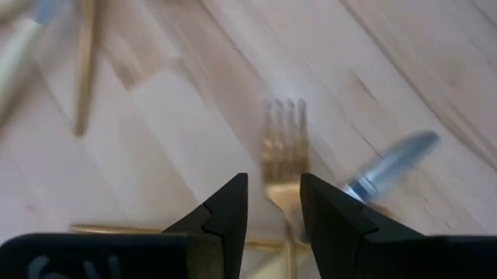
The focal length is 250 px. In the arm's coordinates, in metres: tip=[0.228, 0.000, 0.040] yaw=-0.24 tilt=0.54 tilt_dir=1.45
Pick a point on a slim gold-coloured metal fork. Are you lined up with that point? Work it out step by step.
Slim gold-coloured metal fork: at (283, 151)
Going straight down, the gripper lands at: (274, 183)
Offset right in the image ≈ 0.005 m
Offset up in the image ≈ 0.020 m
Image right, in the arm's axes = (cos(yaw), sin(yaw)) = (cos(-0.24), sin(-0.24)) = (0.971, -0.238)
Image up, in the arm's axes = (-sin(yaw), cos(yaw)) = (0.238, 0.971)
Move = offset right × image right + offset up × image up = 0.005 × (0.971, -0.238) + 0.020 × (0.238, 0.971) = (0.010, 0.018) m
Target = tip + move = (0.228, 0.000) + (0.010, 0.018) = (0.238, 0.018) m
Distance to move = √(0.010² + 0.018²) = 0.021 m
Lined up (within 0.02 m)? 0.021 ≥ 0.02, so no
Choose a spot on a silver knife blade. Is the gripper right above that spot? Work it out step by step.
Silver knife blade: at (388, 164)
Going straight down, the gripper lands at: (274, 183)
Offset right in the image ≈ 0.071 m
Offset up in the image ≈ 0.011 m
Image right, in the arm's axes = (cos(yaw), sin(yaw)) = (cos(-0.24), sin(-0.24)) = (0.971, -0.238)
Image up, in the arm's axes = (-sin(yaw), cos(yaw)) = (0.238, 0.971)
Move = offset right × image right + offset up × image up = 0.071 × (0.971, -0.238) + 0.011 × (0.238, 0.971) = (0.072, -0.006) m
Target = tip + move = (0.228, 0.000) + (0.072, -0.006) = (0.300, -0.006) m
Distance to move = √(0.072² + (-0.006)²) = 0.072 m
Lined up (within 0.02 m)? 0.072 ≥ 0.02, so no
